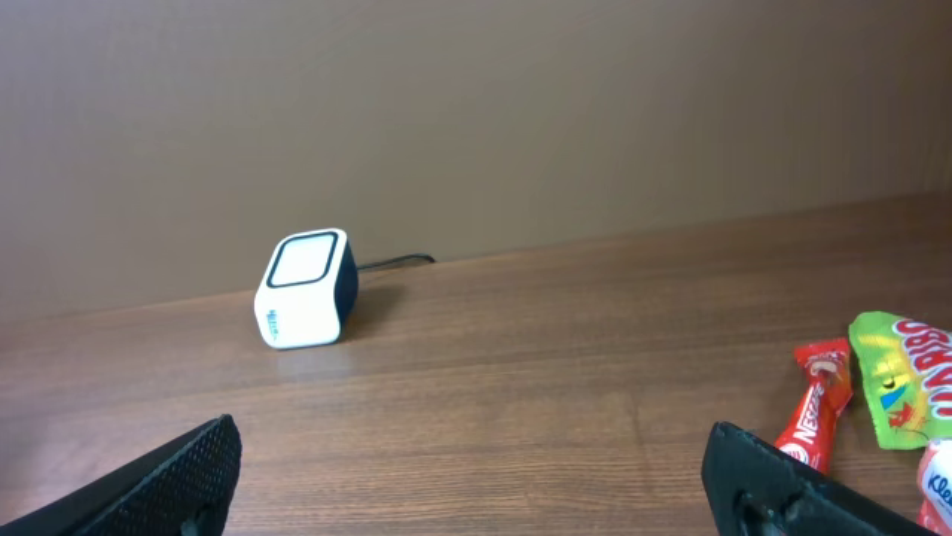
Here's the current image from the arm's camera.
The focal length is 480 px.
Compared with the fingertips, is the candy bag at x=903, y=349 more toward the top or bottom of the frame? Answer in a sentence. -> The candy bag at x=903, y=349 is closer to the top edge than the fingertips.
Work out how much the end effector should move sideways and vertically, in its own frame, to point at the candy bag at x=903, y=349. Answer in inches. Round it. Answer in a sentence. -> To line the gripper up with the candy bag at x=903, y=349 in its own frame, it should move 11 inches to the right and 4 inches down.
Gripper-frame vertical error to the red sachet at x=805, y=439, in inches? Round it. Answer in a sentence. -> For the arm to point straight at the red sachet at x=805, y=439, its up/down shift in the gripper frame is 5 inches down.
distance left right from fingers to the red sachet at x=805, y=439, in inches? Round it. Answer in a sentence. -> Compared with the fingertips, the red sachet at x=805, y=439 sits off to the side by 8 inches to the right.
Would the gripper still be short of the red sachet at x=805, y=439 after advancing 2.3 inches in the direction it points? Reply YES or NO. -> YES.
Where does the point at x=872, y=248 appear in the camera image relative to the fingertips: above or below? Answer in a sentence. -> In the camera image, the point at x=872, y=248 is above the fingertips.
